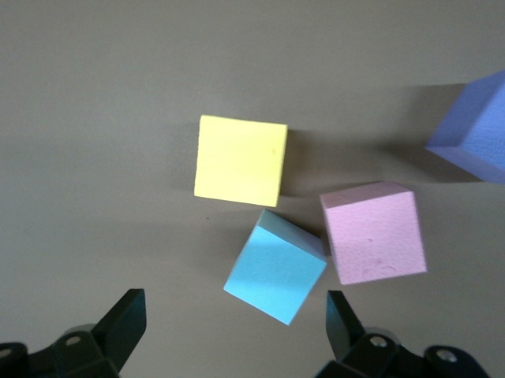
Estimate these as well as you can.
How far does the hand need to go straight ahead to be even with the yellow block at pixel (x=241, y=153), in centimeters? 6.3 cm.
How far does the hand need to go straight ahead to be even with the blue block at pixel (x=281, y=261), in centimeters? 6.4 cm.
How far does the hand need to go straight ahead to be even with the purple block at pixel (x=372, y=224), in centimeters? 5.4 cm.
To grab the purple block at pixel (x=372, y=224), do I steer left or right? Right.
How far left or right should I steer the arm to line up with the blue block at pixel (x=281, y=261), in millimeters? Right 30 mm.
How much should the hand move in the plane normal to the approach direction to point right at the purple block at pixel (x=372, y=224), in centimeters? Right 9.3 cm; up 3.5 cm.
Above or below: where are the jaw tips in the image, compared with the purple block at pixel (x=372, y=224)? Below.
